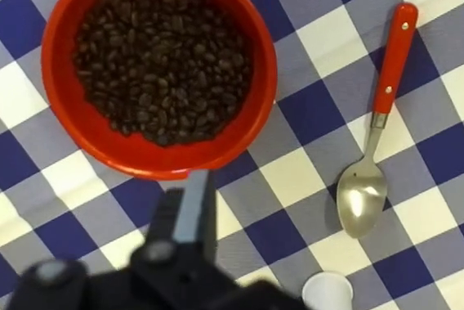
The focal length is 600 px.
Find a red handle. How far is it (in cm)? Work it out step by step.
Pixel: (404, 17)
Edge pixels: (377, 113), (409, 3)
Size in the image = √((409 − 377)² + (113 − 3)²) = 115 px
Actual size ≈ 8.8 cm
Distance = focal length × actual size ÷ size in the image = 600 × 8.8 ÷ 115 = 45.9 cm
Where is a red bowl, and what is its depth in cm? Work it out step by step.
Pixel: (136, 156)
Edge pixels: (42, 66), (275, 66)
Size in the image = 275 − 42 = 233 px
Actual size ≈ 16.3 cm
Distance = focal length × actual size ÷ size in the image = 600 × 16.3 ÷ 233 = 42.0 cm
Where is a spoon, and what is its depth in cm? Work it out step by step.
Pixel: (360, 182)
Edge pixels: (347, 233), (416, 24)
Size in the image = √((416 − 347)² + (233 − 24)²) = 220 px
Actual size ≈ 17.8 cm
Distance = focal length × actual size ÷ size in the image = 600 × 17.8 ÷ 220 = 48.5 cm
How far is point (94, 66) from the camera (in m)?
0.45
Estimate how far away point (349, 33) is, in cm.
46.4
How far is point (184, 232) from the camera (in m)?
0.12
